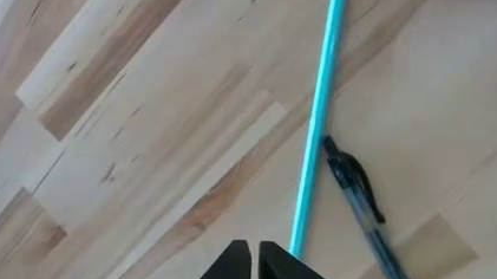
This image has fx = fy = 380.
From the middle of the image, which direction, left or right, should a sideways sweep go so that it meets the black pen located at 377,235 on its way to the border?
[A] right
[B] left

A

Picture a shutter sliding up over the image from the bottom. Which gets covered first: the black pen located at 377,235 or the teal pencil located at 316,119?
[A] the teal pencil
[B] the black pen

B

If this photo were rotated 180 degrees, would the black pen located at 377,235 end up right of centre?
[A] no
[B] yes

A

